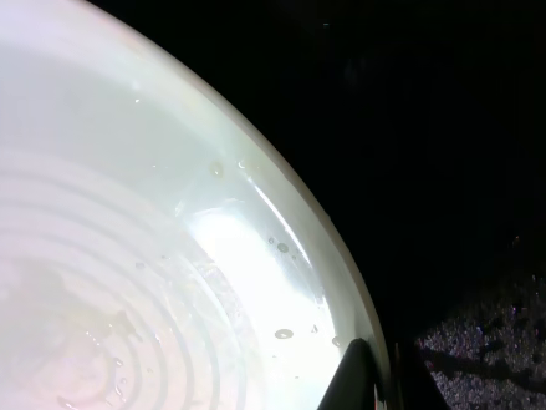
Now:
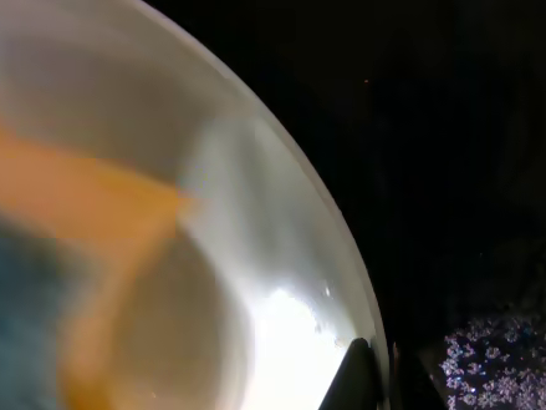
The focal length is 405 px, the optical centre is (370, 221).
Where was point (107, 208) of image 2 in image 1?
out of view
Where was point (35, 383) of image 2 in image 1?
out of view
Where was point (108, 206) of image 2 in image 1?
out of view
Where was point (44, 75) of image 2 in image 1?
out of view
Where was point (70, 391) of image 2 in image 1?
out of view
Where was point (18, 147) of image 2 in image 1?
out of view
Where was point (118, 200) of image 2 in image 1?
out of view
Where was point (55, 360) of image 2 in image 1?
out of view
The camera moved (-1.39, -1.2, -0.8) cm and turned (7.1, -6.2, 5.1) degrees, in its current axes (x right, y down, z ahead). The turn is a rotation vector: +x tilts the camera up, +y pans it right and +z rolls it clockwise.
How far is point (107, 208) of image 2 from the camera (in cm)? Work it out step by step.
Match in image 1: out of view, so can't triangulate
Estimated depth ≈ 9.7 cm
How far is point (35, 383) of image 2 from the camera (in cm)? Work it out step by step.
Match in image 1: out of view, so can't triangulate
Estimated depth ≈ 11.2 cm
